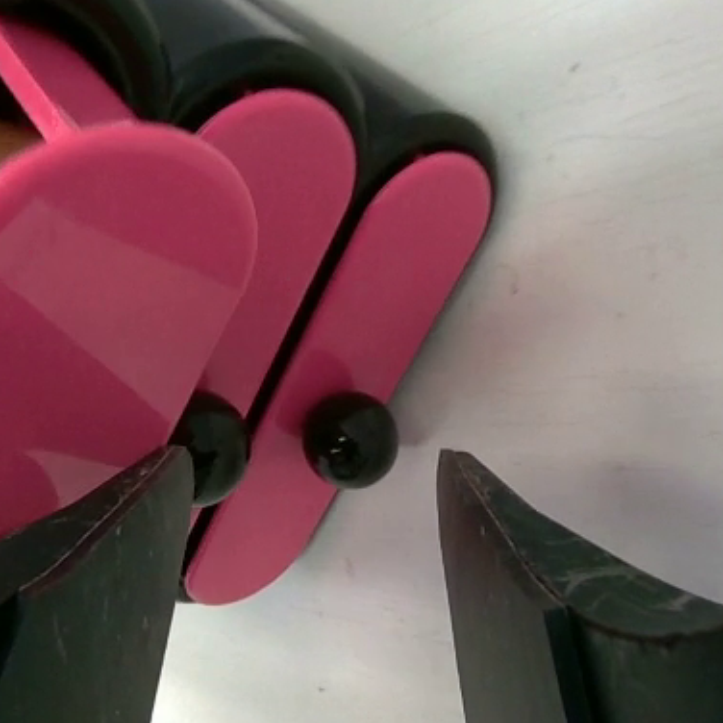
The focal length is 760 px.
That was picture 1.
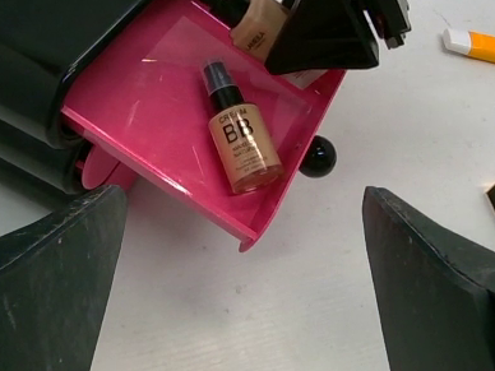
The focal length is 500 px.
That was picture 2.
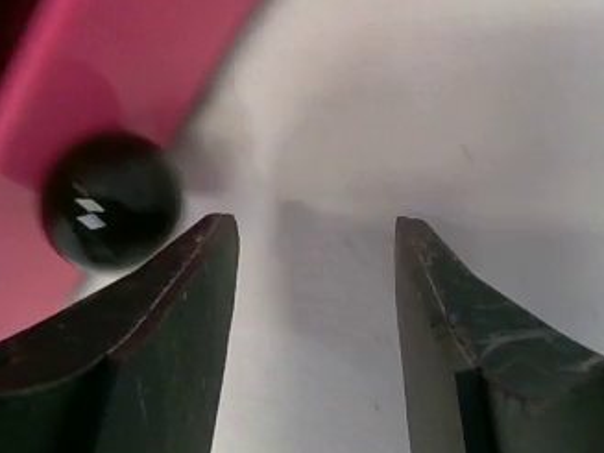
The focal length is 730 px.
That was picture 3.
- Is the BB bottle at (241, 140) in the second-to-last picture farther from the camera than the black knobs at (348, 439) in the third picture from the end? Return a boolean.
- True
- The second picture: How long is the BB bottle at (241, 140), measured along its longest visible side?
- Approx. 3.7 inches.
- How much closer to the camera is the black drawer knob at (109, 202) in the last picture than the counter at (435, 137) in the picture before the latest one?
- 15.6 inches.
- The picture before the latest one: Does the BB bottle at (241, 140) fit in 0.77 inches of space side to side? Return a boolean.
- False
